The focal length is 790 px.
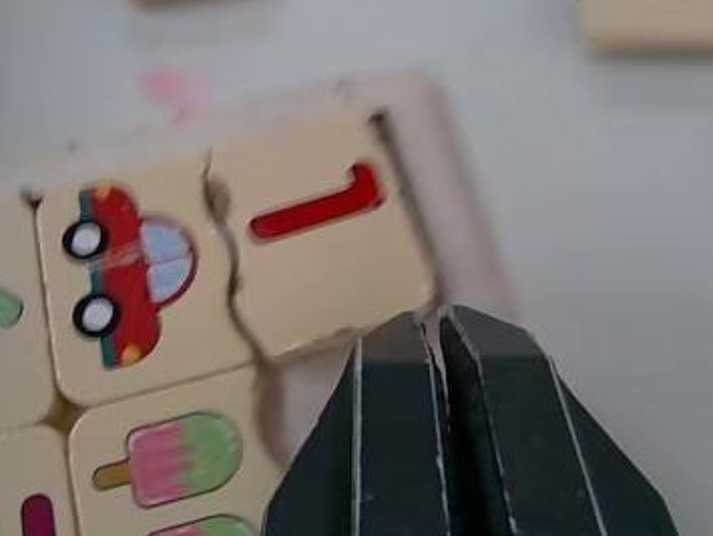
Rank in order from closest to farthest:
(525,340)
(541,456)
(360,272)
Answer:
(541,456) < (525,340) < (360,272)

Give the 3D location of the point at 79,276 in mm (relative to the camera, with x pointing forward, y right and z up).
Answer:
(116, -41, -1)

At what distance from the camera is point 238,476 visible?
4.10 inches

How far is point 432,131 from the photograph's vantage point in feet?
0.405

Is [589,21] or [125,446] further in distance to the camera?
[589,21]

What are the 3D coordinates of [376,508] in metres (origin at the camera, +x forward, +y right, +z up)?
(0.062, 0.002, -0.019)

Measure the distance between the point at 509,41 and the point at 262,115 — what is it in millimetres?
43

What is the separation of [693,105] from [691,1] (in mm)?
19

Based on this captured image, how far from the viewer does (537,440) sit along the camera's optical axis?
0.070 metres

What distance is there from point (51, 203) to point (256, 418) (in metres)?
0.047

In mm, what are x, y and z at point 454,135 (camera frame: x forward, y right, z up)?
(123, 15, 21)

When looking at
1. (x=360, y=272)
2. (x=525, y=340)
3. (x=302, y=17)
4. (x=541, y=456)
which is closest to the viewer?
(x=541, y=456)

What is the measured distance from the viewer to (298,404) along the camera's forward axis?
0.107 metres

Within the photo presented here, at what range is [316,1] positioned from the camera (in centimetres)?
13.5

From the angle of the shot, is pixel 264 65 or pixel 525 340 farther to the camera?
pixel 264 65

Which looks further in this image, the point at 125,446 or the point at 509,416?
the point at 125,446

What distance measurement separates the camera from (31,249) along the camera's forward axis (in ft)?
0.387

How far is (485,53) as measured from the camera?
5.10 inches

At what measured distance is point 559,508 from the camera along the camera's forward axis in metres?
0.064

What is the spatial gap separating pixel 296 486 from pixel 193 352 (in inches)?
1.80

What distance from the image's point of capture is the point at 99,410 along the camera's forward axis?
0.355 feet

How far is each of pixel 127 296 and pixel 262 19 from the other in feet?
0.176
